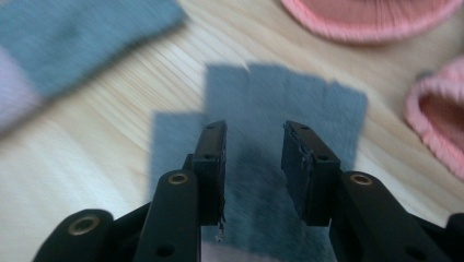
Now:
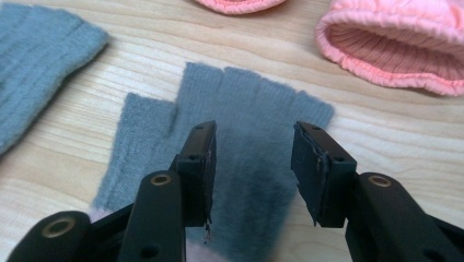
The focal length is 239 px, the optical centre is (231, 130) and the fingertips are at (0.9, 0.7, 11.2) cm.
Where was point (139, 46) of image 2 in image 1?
[209, 35]
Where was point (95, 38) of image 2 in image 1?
[169, 12]
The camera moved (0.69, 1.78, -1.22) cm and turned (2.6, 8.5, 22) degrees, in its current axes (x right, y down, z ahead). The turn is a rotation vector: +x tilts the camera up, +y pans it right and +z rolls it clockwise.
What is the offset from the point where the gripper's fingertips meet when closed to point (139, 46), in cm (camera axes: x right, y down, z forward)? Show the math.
Match in image 1: (209, 35)
Lens distortion: small
With the camera's turn undone = (209, 35) rotated by (-2.6, -8.5, -22) degrees = (141, 66)
Disparity in y = 66 - 46 = 20 px
Pixels from centre = 66 - 130 = -64 px
Depth = (focal length * move down - pixels from centre * move ahead) / disparity = (239 * 1.78 - (-64) * (-1.22)) / 20 = (425.42 - 78.08) / 20 = 347.34 / 20 = 17.4 cm
Right of the camera = (x - centre x) * depth / focal length = (139 - 231) * 17.4 / 239 = -6.7 cm
Down from the camera = (y - centre y) * depth / focal length = (46 - 130) * 17.4 / 239 = -6.1 cm
Offset = (right, down, depth) - fingertips = (-6.7, -6.1, 17.4) - (0.9, 0.7, 11.2) = (-7.6, -6.8, 6.2) cm
Between the fingers? no
